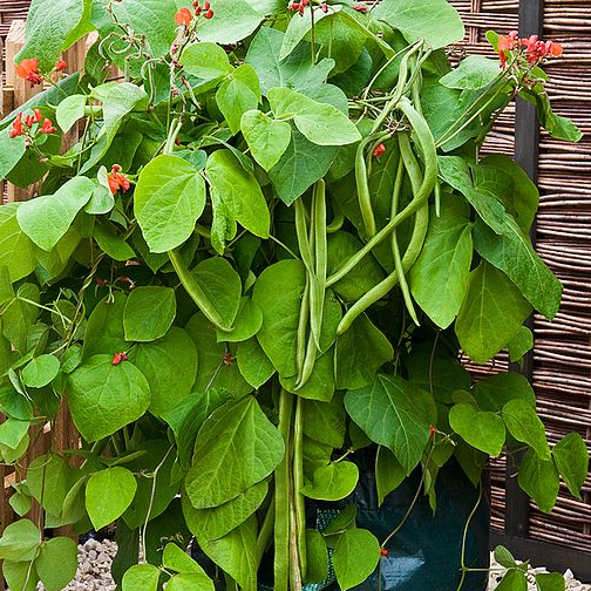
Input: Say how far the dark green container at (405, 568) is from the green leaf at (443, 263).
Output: 36 cm
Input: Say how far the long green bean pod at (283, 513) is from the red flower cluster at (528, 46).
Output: 52 cm
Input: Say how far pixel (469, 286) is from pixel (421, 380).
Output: 15 cm
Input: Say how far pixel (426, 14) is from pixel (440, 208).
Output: 21 cm
